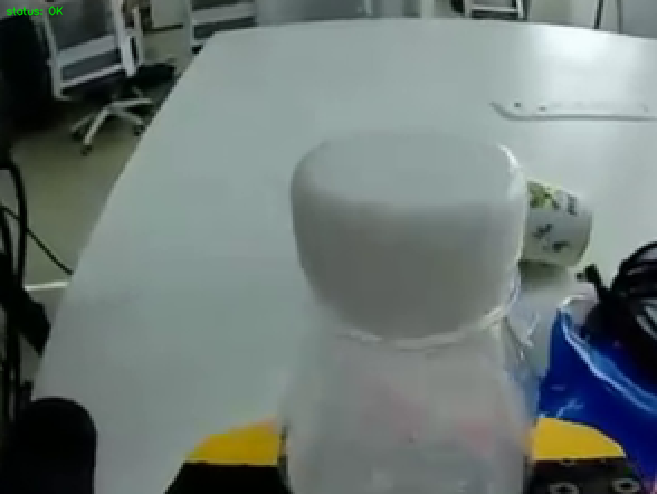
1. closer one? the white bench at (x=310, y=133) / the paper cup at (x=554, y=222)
paper cup
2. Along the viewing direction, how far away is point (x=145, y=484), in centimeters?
18.8
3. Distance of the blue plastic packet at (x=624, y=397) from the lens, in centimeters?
16.9
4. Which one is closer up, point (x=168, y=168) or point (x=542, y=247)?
point (x=542, y=247)
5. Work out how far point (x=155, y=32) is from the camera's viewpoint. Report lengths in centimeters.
416.6
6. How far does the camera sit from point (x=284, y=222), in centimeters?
34.5
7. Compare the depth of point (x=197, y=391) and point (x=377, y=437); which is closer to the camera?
point (x=377, y=437)
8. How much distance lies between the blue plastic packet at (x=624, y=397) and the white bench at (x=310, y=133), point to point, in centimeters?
39.3
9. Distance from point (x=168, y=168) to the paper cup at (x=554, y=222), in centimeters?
36.5
